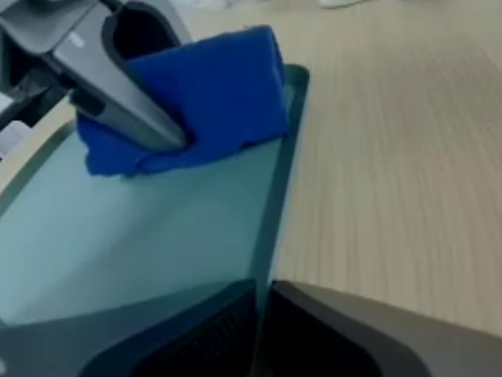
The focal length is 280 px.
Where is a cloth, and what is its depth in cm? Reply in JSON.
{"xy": [197, 102], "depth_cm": 16.3}
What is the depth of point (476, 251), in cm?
9.0
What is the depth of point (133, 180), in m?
0.201
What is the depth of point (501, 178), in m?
0.107
